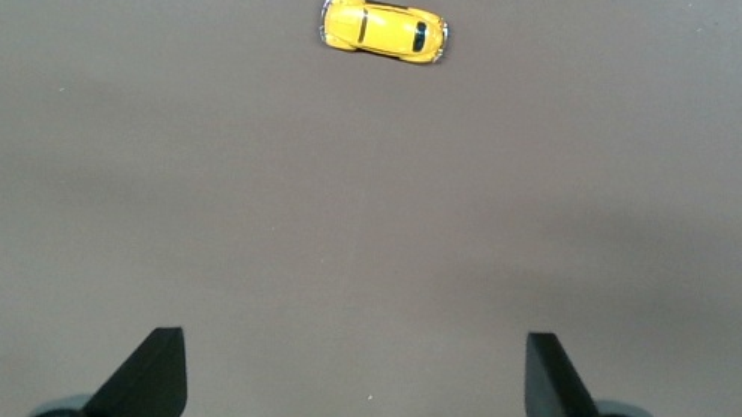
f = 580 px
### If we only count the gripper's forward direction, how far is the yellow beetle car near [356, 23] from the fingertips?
35.4 centimetres

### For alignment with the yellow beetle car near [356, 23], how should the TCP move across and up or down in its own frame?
left 2.2 centimetres, up 11.6 centimetres

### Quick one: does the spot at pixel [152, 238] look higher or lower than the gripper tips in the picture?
higher

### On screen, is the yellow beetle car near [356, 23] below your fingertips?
no

